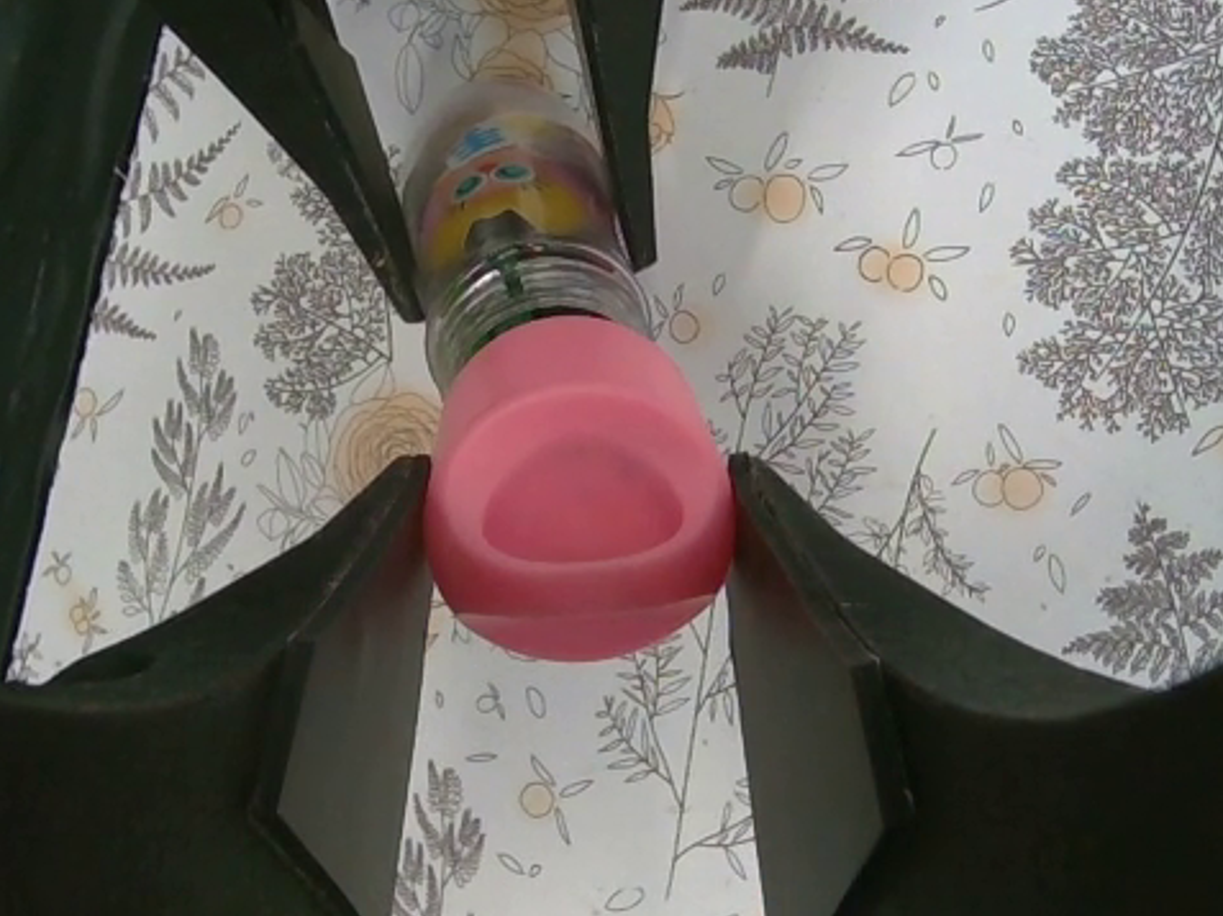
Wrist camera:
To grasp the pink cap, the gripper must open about 4 centimeters.
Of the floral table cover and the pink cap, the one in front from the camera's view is the pink cap.
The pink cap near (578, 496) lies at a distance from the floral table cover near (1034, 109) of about 19 centimeters.
